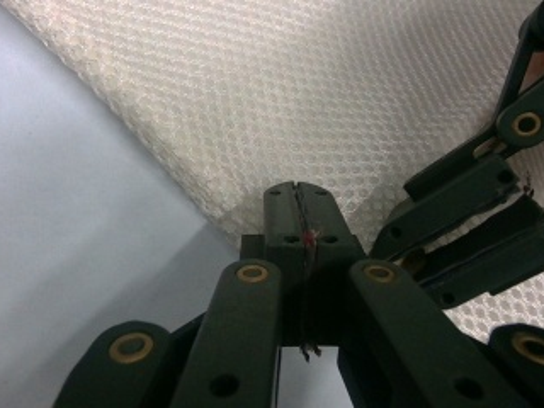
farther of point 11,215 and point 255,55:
point 255,55
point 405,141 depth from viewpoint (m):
0.130
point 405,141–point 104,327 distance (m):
0.111
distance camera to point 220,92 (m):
0.118
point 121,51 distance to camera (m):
0.111
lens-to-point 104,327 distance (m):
0.094
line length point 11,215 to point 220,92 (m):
0.069
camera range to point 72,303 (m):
0.093
